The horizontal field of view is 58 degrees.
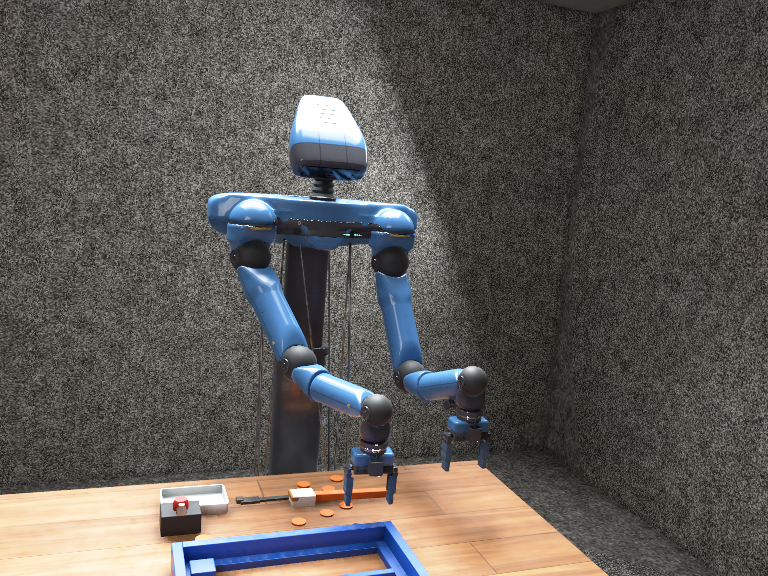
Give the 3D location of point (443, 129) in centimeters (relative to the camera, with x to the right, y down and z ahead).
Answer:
(33.2, -88.5, 388.9)

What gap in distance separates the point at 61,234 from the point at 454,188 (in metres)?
2.071

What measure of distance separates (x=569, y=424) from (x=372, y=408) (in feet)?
9.630

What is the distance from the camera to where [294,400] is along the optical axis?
7.515 feet

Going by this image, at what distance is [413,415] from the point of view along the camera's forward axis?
4146mm

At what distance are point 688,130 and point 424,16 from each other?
1.482 meters

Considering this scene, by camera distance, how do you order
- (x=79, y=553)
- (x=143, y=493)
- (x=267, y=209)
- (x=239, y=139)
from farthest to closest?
(x=239, y=139), (x=267, y=209), (x=143, y=493), (x=79, y=553)

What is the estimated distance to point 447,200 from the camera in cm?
397.4

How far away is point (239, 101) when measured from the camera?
349.2 cm

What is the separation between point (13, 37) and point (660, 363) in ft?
11.266

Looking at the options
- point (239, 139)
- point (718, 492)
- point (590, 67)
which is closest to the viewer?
point (718, 492)

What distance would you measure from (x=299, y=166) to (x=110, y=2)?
1.876 m

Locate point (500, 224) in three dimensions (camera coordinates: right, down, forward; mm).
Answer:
(688, -375, 4117)

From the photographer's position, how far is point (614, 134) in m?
3.908

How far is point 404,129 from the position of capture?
12.505 ft

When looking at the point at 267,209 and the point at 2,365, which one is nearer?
the point at 267,209

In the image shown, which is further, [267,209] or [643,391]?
[643,391]

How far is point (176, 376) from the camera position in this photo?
142.83 inches

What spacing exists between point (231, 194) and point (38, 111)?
173.1cm

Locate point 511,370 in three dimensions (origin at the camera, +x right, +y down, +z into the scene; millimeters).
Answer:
(791, 512, 4325)

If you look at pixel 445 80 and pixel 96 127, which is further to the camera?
pixel 445 80

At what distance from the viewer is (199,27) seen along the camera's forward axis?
336.8 centimetres

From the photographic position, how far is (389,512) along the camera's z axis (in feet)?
5.939
